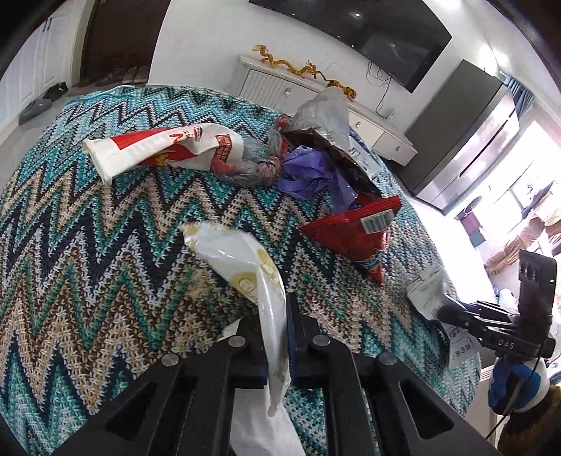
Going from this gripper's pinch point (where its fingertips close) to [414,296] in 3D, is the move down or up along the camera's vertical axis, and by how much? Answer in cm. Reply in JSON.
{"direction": "down", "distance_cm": 2.2}

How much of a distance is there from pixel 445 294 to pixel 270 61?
4.797 feet

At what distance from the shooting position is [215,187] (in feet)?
0.55

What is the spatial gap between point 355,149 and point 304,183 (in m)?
0.10

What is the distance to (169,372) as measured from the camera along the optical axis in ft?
0.18

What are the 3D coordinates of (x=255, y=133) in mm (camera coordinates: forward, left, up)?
(247, 27, 141)

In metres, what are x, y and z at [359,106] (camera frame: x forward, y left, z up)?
(1.354, -0.648, 1.079)

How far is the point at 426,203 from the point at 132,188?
2.64 m

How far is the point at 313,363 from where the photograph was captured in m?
0.07

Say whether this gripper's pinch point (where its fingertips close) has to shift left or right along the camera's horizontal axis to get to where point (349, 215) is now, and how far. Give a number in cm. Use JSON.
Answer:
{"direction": "right", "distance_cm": 5.2}

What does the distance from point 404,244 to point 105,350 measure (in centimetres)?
31.9

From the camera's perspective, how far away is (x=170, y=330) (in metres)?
0.10

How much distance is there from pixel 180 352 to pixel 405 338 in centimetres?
19.1

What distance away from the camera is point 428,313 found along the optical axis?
7.25 inches

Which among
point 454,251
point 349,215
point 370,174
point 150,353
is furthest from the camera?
point 454,251

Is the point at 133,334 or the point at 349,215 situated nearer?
the point at 133,334

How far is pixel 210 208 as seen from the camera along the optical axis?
15.5 cm

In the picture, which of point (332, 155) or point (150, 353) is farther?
point (332, 155)

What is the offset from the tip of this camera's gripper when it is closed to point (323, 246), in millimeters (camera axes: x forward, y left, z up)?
(52, -40, 33)

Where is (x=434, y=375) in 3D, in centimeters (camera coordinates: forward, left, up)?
(15.4, -17.0, -14.2)

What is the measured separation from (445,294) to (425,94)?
7.711 ft

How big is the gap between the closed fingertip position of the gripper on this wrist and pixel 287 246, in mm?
50

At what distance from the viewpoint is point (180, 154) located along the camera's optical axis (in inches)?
5.73

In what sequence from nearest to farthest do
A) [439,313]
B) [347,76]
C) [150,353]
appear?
[150,353], [439,313], [347,76]

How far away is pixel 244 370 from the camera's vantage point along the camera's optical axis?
0.06 m

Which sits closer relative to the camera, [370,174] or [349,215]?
[349,215]

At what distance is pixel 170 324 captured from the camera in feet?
0.34
